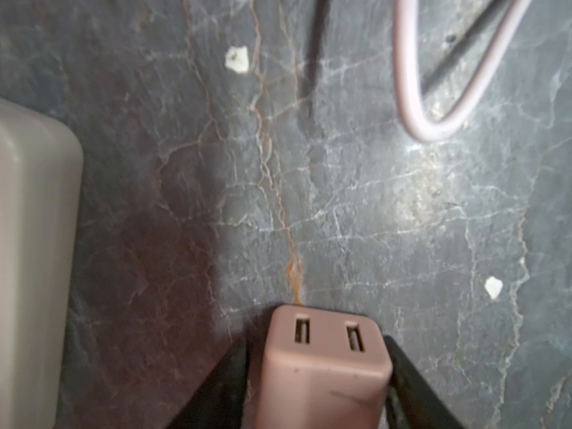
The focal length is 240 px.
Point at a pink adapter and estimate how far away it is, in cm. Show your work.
Location: (326, 367)
Endpoints: (262, 365), (389, 381)
Span in the image = sqrt((389 - 262)^2 + (381 - 365)^2) = 128 px
Actual span: about 3.8 cm
Depth = focal length * actual span / span in the image = 240 * 3.8 / 128 = 7.1 cm
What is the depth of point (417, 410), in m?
0.063
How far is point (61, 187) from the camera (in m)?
0.075
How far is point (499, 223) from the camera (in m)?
0.085
